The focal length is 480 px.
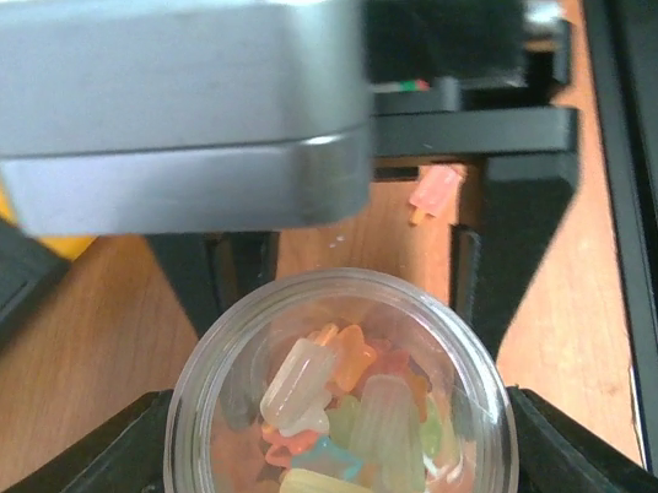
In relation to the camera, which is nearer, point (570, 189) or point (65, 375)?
point (570, 189)

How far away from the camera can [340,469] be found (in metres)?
0.096

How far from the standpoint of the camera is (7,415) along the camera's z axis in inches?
8.89

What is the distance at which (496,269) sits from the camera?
112 millimetres

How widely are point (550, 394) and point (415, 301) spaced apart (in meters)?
0.130

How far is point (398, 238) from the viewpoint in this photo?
0.226 metres

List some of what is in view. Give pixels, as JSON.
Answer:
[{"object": "clear jar", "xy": [339, 309]}]

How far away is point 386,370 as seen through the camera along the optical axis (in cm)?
10.3

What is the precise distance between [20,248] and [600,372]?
9.76 inches

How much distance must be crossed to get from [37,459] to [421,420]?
0.665 ft

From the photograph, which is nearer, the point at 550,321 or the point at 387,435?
the point at 387,435

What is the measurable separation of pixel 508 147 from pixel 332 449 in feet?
0.238

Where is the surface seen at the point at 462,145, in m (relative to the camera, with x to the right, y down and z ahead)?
(0.028, -0.021, 0.100)

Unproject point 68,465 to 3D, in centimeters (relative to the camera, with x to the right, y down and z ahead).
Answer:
(-3.6, 3.0, 6.5)

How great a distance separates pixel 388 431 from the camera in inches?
3.80

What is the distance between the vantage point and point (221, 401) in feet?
0.316

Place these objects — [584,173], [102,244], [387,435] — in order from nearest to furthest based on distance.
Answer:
1. [387,435]
2. [584,173]
3. [102,244]

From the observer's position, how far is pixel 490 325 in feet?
0.392
